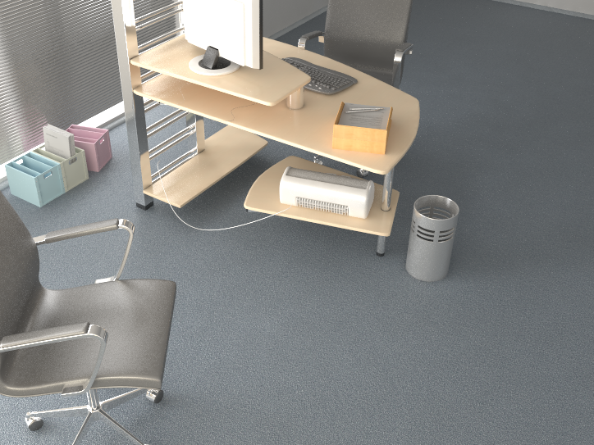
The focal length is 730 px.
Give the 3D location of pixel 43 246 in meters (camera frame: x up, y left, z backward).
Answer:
(-0.12, 1.31, -3.71)

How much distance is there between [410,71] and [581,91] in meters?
1.24

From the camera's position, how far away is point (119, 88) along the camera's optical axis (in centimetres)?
482

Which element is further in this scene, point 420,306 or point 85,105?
point 85,105

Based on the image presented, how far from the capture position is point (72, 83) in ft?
14.6

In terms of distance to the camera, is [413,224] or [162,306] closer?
[162,306]

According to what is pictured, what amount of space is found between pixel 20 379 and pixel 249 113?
1.61 metres

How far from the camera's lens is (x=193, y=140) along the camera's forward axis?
13.8 ft

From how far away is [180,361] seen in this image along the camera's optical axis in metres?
3.08

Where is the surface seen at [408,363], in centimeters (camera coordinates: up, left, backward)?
(-60, -47, -312)

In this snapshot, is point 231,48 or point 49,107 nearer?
point 231,48

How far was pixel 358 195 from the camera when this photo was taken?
3.41 meters

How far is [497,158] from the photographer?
14.9 ft

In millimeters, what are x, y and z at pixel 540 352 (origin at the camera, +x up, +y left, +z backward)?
(-561, -1046, -3190)

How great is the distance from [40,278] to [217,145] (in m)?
1.34

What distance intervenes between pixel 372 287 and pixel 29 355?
1.68 m

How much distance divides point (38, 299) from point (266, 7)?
390 centimetres

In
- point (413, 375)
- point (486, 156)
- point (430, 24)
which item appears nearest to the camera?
point (413, 375)

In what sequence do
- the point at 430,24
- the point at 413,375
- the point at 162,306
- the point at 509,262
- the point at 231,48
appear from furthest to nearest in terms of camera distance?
the point at 430,24 → the point at 509,262 → the point at 231,48 → the point at 413,375 → the point at 162,306

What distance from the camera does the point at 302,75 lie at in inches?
132

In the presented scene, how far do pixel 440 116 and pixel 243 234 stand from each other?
189 centimetres

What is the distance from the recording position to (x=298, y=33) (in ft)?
20.4

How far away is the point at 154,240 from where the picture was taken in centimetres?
377
